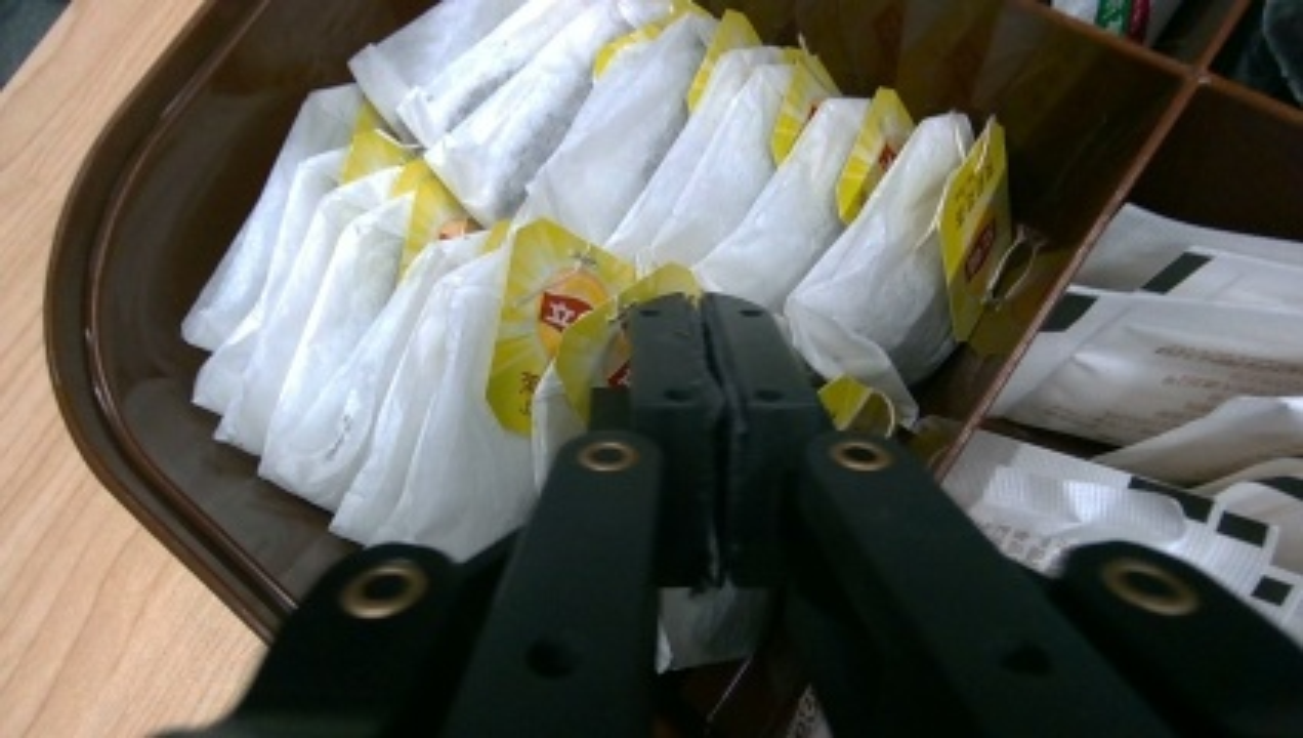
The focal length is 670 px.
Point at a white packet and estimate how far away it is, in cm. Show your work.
Pixel: (327, 115)
Opposite edges: (203, 345), (345, 87)
Size in pixels = sqrt((345 - 203)^2 + (345 - 87)^2) = 294 px
Physical size ≈ 5.5 cm
Depth = focal length * physical size / size in pixels = 670 * 5.5 / 294 = 12.5 cm
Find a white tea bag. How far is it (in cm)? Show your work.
Pixel: (241, 432)
Opposite edges: (234, 443), (367, 176)
Size in pixels = sqrt((367 - 234)^2 + (443 - 176)^2) = 298 px
Physical size ≈ 5.3 cm
Depth = focal length * physical size / size in pixels = 670 * 5.3 / 298 = 11.9 cm
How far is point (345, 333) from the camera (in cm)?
11.8
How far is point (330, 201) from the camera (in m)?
0.121
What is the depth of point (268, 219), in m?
0.119
